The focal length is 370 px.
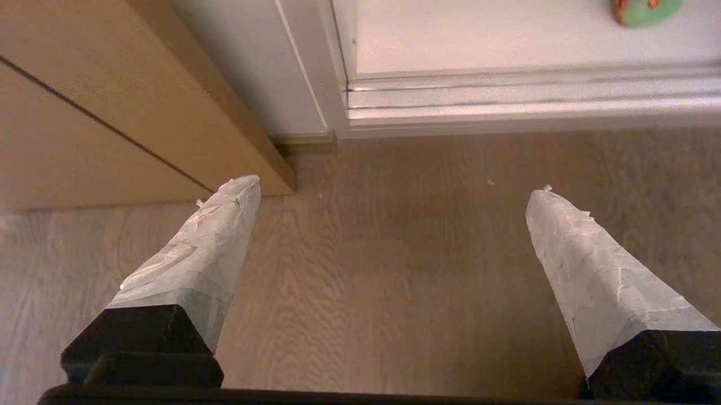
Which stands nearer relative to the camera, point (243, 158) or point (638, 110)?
point (243, 158)

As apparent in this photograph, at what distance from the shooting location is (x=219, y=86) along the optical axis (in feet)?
1.402

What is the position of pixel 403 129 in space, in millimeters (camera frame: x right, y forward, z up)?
(87, 763, 161)

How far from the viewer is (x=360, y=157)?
0.781m

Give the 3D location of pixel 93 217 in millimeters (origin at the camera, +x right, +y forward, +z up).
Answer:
(-583, 791, -23)

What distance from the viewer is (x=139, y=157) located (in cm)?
54.8

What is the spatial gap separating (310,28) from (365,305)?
481 mm

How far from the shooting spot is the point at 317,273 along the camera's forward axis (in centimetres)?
72.3

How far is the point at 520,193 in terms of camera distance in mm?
733

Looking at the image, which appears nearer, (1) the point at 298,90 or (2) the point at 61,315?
(1) the point at 298,90

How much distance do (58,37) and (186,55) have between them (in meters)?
0.099

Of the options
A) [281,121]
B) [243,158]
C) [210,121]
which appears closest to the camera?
[210,121]

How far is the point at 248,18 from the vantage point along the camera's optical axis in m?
0.445

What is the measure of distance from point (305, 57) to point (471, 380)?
608mm

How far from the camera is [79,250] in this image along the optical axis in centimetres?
77.5

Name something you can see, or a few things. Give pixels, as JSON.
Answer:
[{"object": "frog", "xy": [645, 12]}]

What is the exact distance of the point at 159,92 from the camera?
394mm

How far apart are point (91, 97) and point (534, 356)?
0.764 meters
